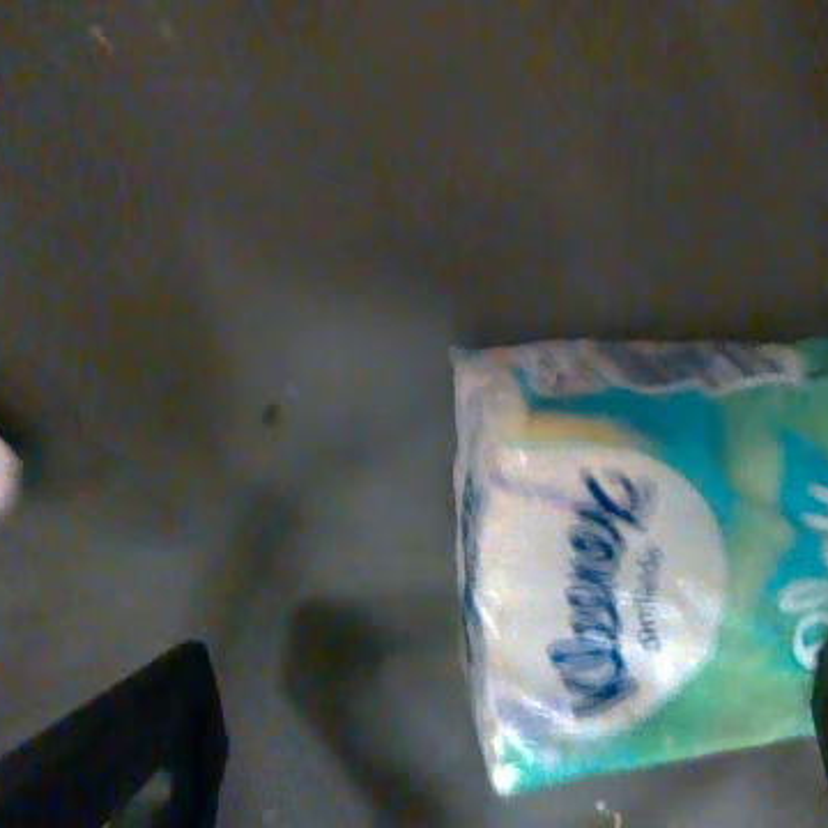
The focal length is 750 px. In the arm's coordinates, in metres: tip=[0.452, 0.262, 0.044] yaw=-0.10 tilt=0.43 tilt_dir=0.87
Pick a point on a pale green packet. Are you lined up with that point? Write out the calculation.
Pale green packet: pixel (727, 493)
Spot straight below the gripper: (513, 679)
Offset right in the image ≈ 0.024 m
Offset up in the image ≈ 0.025 m
Image right, in the arm's axes = (cos(yaw), sin(yaw)) = (cos(-0.10), sin(-0.10)) = (0.995, -0.100)
Image up, in the arm's axes = (-sin(yaw), cos(yaw)) = (0.100, 0.995)
Move = offset right × image right + offset up × image up = 0.024 × (0.995, -0.100) + 0.025 × (0.100, 0.995) = (0.026, 0.022) m
New position = tip + move = (0.452, 0.262) + (0.026, 0.022) = (0.478, 0.284) m
Length of the move = √(0.026² + 0.022²) = 0.034 m
Lined up (within 0.02 m)? 0.034 ≥ 0.02, so no
